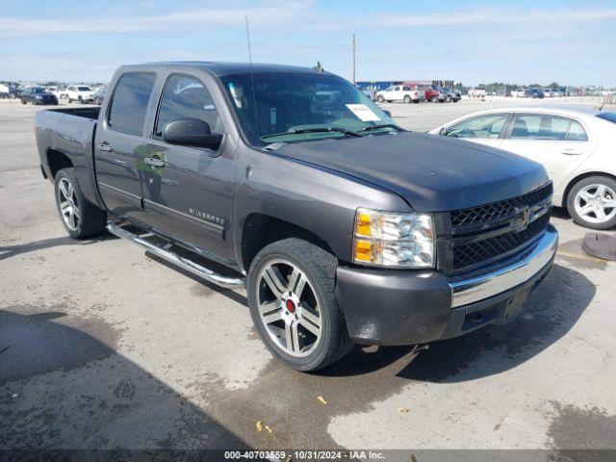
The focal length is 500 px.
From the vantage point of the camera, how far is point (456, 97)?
4841cm

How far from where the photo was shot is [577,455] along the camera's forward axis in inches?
98.7

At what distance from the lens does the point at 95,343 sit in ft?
11.8

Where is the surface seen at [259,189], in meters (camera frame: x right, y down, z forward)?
(-0.31, -0.26, 3.17)

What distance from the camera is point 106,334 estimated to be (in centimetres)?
371

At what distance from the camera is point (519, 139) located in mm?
7098

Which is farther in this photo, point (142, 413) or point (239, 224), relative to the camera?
point (239, 224)

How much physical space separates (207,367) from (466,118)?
599 centimetres

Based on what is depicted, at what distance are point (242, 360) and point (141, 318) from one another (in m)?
1.08

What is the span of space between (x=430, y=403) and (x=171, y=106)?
9.78 feet

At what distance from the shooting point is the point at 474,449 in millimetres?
2562

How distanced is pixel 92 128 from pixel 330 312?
3527 millimetres

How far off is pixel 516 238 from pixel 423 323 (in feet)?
3.08

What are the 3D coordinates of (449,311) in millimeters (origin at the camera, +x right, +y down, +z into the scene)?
(736, 420, 2615)

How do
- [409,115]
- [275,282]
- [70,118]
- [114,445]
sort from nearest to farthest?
1. [114,445]
2. [275,282]
3. [70,118]
4. [409,115]

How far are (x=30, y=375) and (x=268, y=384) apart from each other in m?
1.52

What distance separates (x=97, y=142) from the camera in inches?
194

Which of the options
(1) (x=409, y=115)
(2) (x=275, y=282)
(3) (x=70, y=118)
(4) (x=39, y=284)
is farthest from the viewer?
(1) (x=409, y=115)

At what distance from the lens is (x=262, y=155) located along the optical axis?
3.21 metres

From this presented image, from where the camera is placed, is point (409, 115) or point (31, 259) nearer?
point (31, 259)

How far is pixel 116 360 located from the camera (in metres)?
3.36

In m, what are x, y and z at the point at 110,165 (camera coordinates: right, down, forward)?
(-1.89, -0.63, 4.78)

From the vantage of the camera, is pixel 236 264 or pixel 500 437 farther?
pixel 236 264
